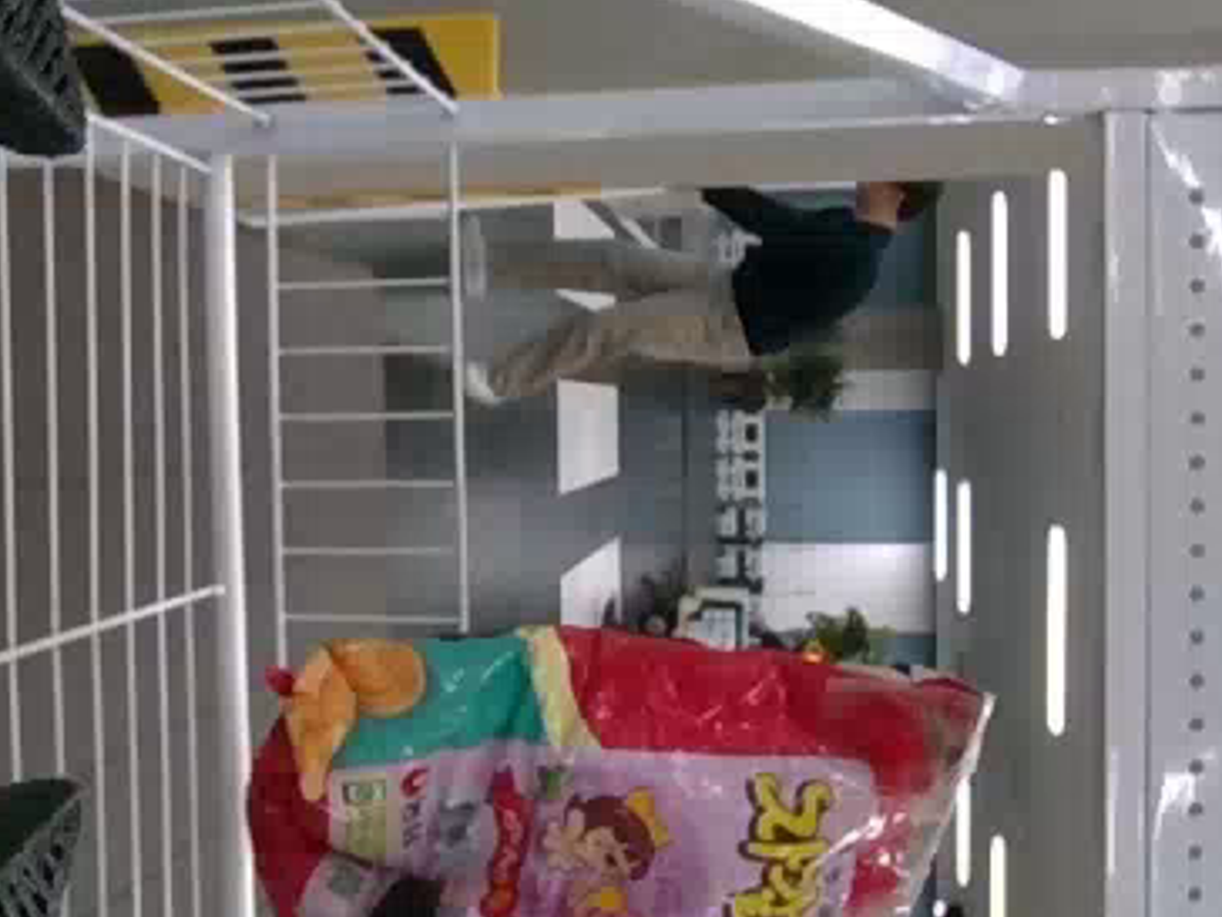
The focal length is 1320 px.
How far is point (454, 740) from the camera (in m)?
0.394
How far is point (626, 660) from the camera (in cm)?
40.3
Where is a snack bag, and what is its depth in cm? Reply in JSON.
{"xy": [673, 831], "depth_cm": 38.9}
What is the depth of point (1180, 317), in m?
0.477
